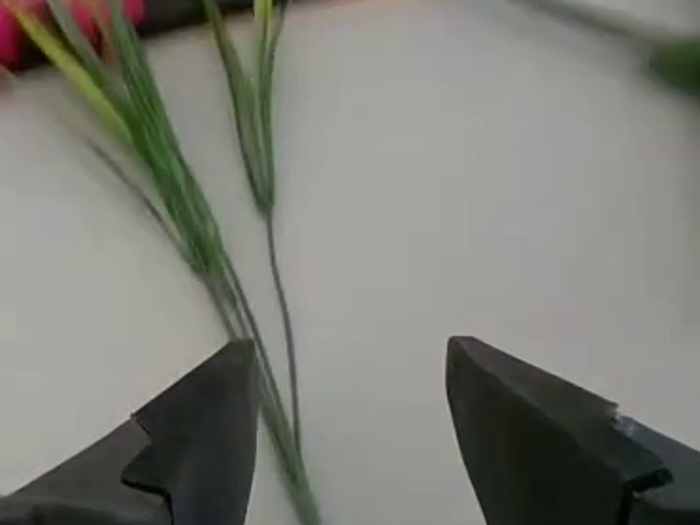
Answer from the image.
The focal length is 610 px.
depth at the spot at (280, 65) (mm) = 283
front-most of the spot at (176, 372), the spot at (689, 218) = spot at (176, 372)
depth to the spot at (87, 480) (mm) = 57
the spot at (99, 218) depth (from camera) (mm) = 245
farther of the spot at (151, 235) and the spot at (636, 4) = spot at (636, 4)
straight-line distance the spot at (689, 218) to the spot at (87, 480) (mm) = 304
